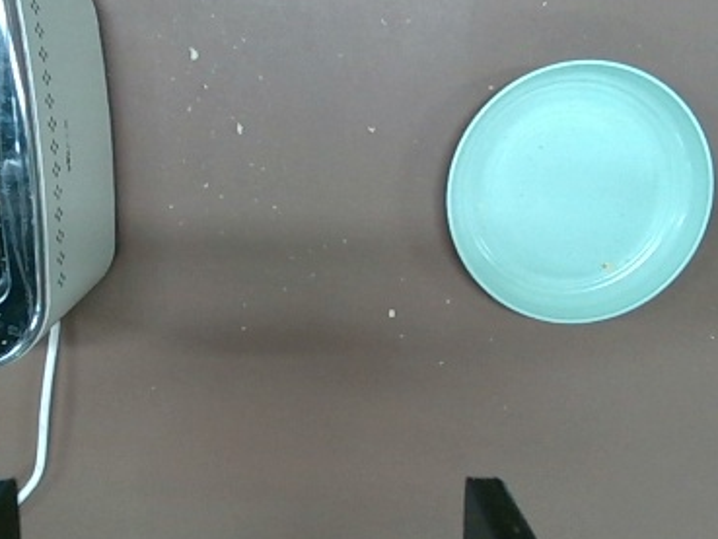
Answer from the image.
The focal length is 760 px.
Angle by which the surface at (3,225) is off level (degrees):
3°
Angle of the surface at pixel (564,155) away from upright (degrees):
89°
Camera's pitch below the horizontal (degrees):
75°
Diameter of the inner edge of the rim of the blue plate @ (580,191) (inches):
7.2 inches
